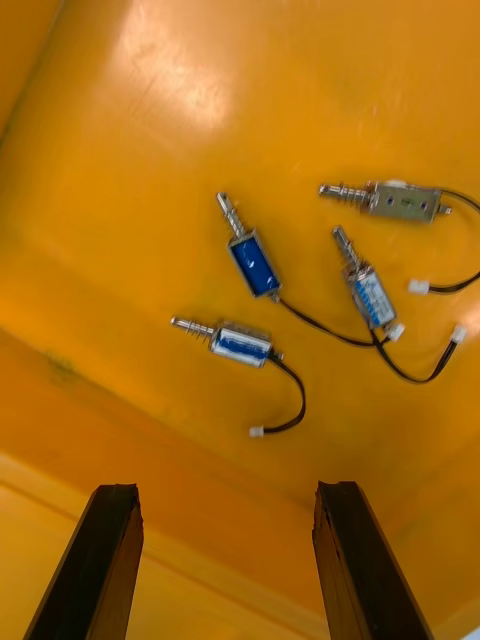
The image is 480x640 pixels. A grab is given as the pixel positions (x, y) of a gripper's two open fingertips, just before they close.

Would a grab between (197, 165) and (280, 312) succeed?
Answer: Yes

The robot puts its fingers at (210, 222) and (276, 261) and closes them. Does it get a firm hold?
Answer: No

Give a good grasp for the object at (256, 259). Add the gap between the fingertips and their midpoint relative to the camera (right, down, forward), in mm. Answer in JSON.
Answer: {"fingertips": [[209, 258], [278, 224]], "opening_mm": 37, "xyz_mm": [6, -33, 192]}

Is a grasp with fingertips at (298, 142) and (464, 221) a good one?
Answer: Yes

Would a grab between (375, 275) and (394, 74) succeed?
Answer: No

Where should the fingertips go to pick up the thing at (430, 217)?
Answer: [[363, 234], [385, 153]]

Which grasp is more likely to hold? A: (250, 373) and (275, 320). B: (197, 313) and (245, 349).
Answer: A

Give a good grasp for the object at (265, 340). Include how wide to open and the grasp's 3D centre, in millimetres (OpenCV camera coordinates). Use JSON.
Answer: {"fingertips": [[210, 363], [232, 302]], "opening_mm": 38, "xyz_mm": [-5, 12, 210]}

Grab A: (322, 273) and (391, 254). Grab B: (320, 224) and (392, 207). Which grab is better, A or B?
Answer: A

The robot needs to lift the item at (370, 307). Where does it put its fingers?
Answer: [[322, 290], [388, 253]]

